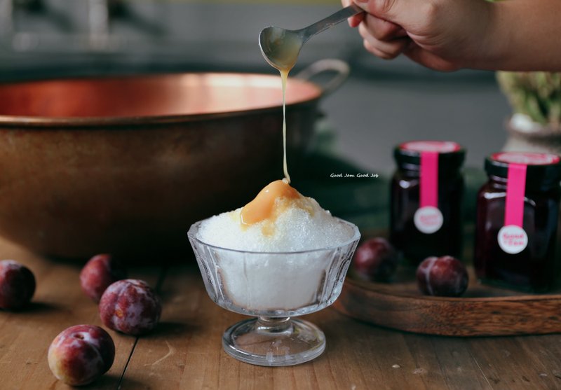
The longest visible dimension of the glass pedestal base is 0.064 metres.
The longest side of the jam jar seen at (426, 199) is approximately 0.087 metres.
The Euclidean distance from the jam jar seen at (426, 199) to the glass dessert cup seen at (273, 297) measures 0.191 metres.
